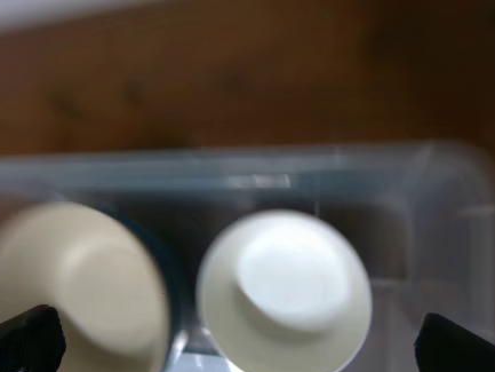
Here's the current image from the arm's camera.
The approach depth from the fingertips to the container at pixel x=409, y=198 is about 8.0 inches.
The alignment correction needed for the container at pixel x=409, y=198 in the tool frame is 5.5 inches right and 1.9 inches down.
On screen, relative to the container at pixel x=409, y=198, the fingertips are lower.
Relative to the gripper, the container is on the right.
